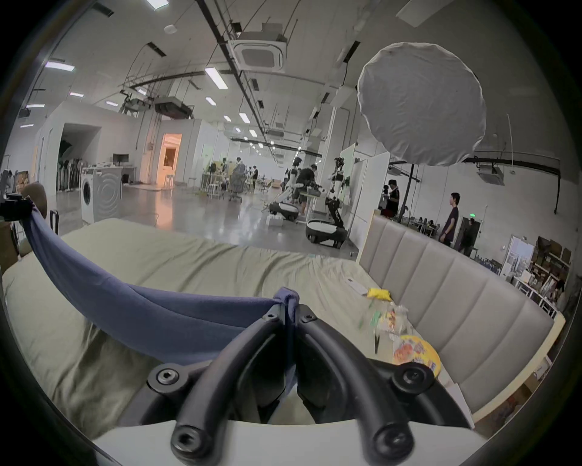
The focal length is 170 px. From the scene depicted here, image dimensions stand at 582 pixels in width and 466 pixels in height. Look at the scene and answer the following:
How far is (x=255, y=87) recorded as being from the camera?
17.621 ft

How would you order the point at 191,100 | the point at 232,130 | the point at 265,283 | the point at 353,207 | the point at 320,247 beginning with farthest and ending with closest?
the point at 232,130, the point at 191,100, the point at 353,207, the point at 320,247, the point at 265,283

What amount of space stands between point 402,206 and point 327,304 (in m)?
1.097

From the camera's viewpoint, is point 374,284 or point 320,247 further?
point 320,247

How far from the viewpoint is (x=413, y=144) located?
82.0 centimetres

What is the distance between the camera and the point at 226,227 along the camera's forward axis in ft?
9.528

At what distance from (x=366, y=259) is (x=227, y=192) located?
18.363 ft

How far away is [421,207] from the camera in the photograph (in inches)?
280.86

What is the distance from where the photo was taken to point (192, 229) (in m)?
2.492

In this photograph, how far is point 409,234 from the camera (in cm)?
69.2

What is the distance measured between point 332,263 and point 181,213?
3.346 metres

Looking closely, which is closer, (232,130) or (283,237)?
(283,237)

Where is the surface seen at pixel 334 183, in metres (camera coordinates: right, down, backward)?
(0.694, -0.803, -2.644)

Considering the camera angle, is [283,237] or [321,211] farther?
[321,211]

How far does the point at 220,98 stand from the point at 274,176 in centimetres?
437.3

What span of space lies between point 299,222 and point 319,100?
5276mm

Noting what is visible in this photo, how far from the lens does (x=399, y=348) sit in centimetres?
37.2

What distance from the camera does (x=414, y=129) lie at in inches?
29.18

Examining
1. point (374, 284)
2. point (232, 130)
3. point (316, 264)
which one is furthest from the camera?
point (232, 130)

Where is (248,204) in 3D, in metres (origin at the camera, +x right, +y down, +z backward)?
(-1.320, -0.874, -5.099)

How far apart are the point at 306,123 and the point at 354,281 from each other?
7.887 metres

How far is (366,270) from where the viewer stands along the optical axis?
0.986 meters

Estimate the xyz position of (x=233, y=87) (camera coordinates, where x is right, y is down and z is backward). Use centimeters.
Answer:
(-221.2, -559.1, -482.1)
